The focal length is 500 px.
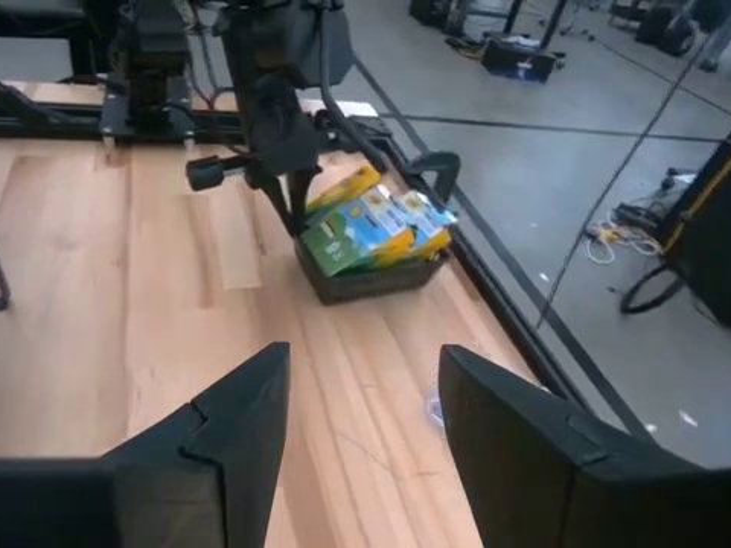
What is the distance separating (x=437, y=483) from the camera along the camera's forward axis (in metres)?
0.40

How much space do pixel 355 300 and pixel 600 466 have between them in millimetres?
479

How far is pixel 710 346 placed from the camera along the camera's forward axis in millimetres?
2066

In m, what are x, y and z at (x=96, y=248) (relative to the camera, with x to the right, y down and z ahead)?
(-0.284, -0.026, 0.500)

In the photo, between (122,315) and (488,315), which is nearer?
(122,315)

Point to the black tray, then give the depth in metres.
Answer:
[369, 274], 0.514 metres

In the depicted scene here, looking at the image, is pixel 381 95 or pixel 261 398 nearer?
pixel 261 398

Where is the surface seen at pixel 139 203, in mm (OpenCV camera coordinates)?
(-272, -85, 573)

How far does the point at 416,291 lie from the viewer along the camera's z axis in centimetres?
57.2

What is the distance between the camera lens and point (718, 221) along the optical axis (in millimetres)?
2171

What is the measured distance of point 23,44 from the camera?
0.87 meters

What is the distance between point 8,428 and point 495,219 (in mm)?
2310

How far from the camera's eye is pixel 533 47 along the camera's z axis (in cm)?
429.8

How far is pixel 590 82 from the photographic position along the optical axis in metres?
4.66

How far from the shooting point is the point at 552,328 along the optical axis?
6.333 ft

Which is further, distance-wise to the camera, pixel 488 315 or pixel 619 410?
pixel 619 410

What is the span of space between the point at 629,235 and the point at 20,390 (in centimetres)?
273.5

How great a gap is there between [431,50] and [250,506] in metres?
4.83
